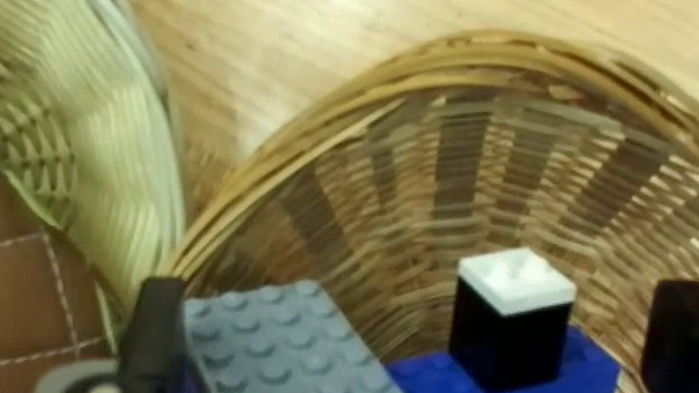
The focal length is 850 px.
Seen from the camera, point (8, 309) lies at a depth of 169 millimeters.
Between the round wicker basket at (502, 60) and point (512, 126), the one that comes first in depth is the round wicker basket at (502, 60).
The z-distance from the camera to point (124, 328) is 181 millimeters.
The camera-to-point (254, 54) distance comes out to 224 millimeters.
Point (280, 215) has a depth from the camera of 180 millimeters.
